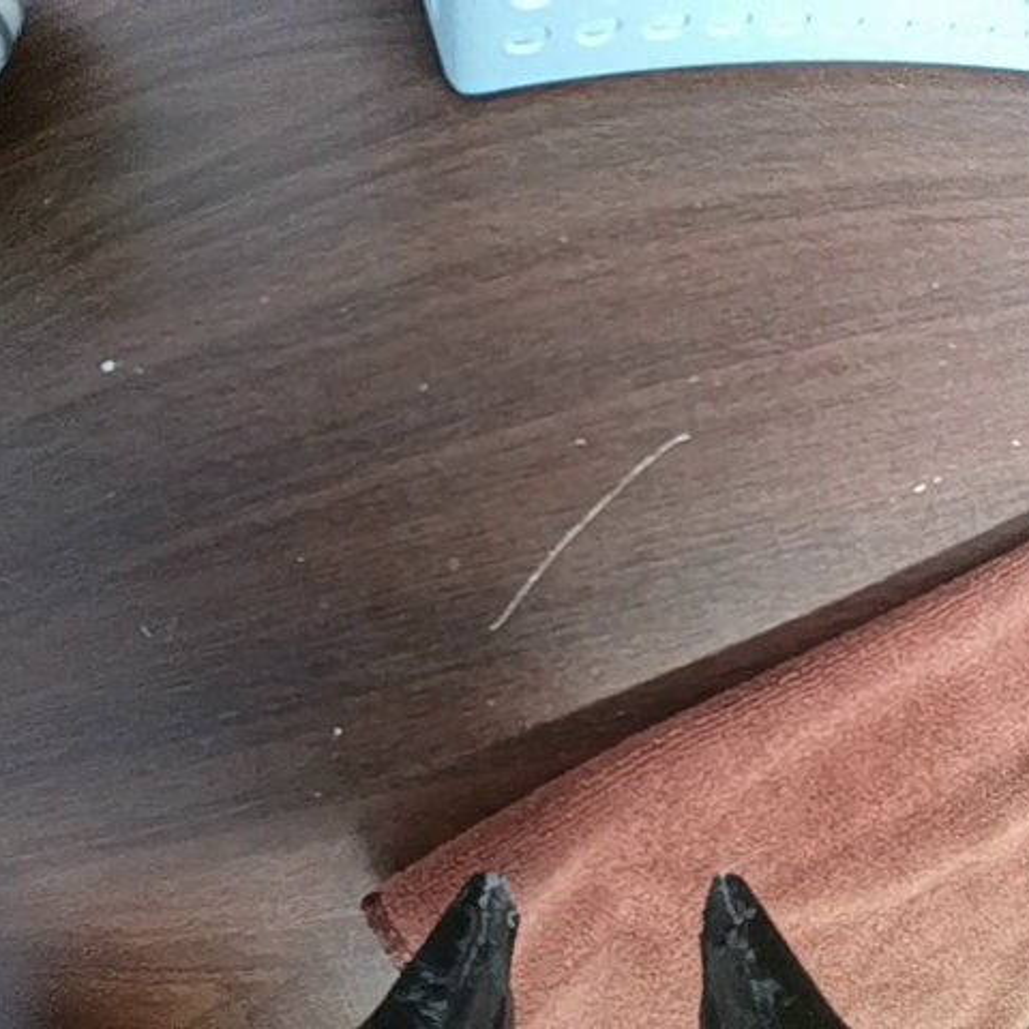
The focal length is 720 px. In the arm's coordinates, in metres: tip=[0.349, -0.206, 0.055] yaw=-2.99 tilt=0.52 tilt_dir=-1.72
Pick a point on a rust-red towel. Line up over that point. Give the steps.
Rust-red towel: at (961, 794)
Spot straight below the gripper: (570, 826)
Gap right in the image ≈ 0.096 m
Gap up in the image ≈ -0.006 m (measured in the arm's xy plane; from this camera angle, the point appears above the landing spot)
Image right, in the arm's axes = (cos(yaw), sin(yaw)) = (cos(-2.99), sin(-2.99)) = (-0.989, -0.151)
Image up, in the arm's axes = (-sin(yaw), cos(yaw)) = (0.151, -0.989)
Move = gap right * image right + gap up * image up = 0.096 * (-0.989, -0.151) + (-0.006) * (0.151, -0.989) = (-0.096, -0.009) m
Goal = tip + move = (0.349, -0.206) + (-0.096, -0.009) = (0.253, -0.215) m
Distance to move = sqrt((-0.096)^2 + (-0.009)^2) = 0.096 m
Lined up before moving (within 0.02 m)? 0.096 >= 0.02, so no
